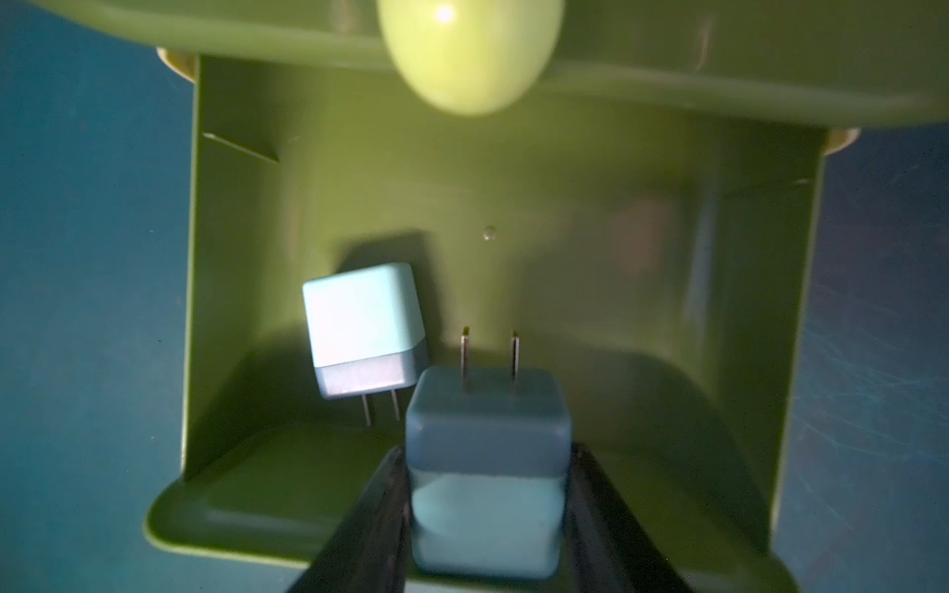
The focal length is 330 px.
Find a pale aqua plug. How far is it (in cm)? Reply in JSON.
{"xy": [364, 316], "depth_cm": 12.6}
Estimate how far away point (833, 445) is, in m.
0.15
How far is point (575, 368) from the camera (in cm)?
15.1
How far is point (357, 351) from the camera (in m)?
0.13
